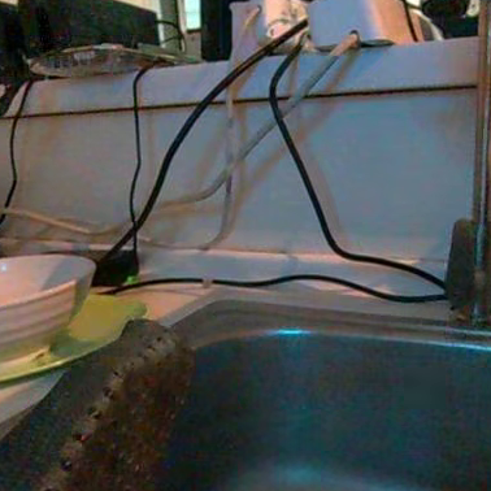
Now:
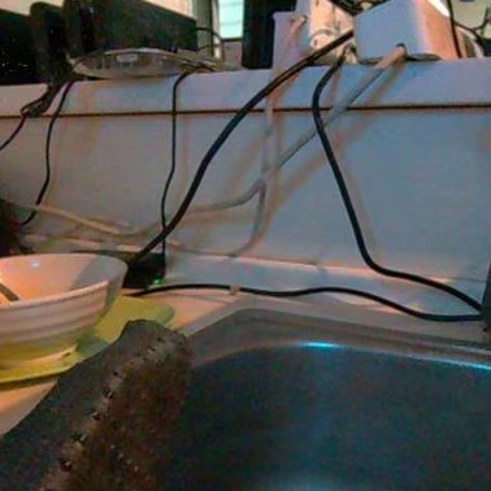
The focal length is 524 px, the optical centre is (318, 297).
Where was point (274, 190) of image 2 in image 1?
[240, 181]
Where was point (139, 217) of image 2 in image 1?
[109, 215]
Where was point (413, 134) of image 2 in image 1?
[372, 119]
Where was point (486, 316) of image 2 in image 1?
[451, 295]
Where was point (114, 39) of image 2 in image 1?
[72, 36]
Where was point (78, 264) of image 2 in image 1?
[47, 265]
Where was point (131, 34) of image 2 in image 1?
[89, 30]
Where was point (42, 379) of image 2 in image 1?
[15, 381]
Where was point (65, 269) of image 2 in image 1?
[34, 271]
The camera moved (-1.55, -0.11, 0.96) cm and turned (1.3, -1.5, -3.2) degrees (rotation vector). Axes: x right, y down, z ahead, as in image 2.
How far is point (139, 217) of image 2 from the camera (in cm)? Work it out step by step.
Same point in image 1: (109, 215)
Lens distortion: small
Corrected for the turn = (109, 215) rotated by (-1.3, 1.5, 3.2) degrees = (130, 217)
Shift in x = 130 - 139 = -9 px, too small to triangulate
Estimated depth ≈ 64.0 cm
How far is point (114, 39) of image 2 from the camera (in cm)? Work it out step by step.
Same point in image 1: (72, 36)
Lens distortion: small
Corrected for the turn = (72, 36) rotated by (-1.3, 1.5, 3.2) degrees = (105, 41)
Shift in x = 105 - 114 = -9 px, too small to triangulate
Estimated depth ≈ 64.5 cm
